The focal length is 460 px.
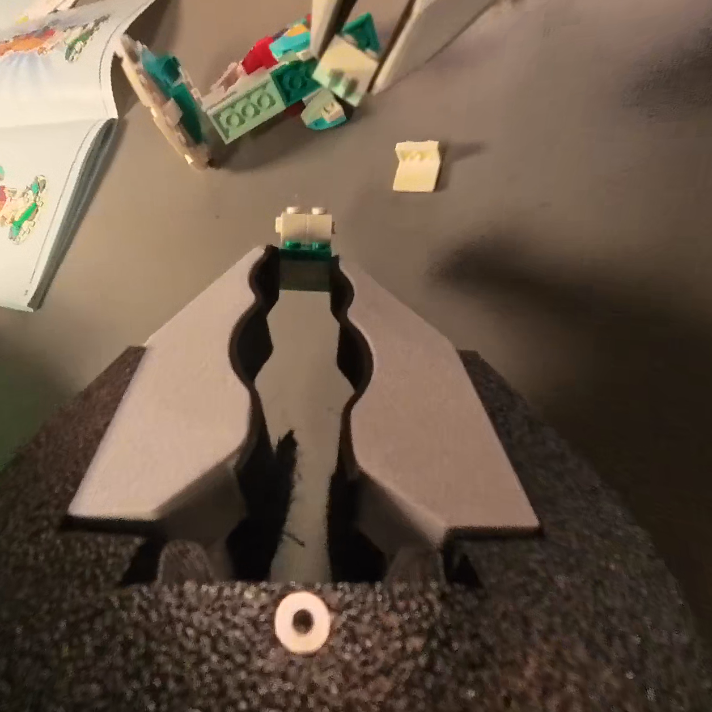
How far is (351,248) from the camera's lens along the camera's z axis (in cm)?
18.0

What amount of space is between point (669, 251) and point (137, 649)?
166 mm

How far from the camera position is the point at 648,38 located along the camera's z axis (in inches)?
6.58

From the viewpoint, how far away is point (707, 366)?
5.49 inches

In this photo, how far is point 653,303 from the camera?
0.481 feet

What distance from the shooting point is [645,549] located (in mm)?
70

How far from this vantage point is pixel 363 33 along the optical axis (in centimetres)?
18.3

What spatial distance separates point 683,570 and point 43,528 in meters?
0.143

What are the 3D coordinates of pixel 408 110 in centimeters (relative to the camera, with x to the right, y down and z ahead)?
(2.1, -10.6, 18.9)

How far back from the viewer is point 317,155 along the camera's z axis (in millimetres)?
197

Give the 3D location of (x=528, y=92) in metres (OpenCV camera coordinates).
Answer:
(0.064, -0.103, 0.176)

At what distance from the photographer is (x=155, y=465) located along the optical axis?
7.0cm

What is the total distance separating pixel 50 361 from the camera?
0.212 m

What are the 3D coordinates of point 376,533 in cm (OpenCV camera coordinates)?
(0.2, 2.7, 7.7)

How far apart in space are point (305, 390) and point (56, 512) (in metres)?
0.111
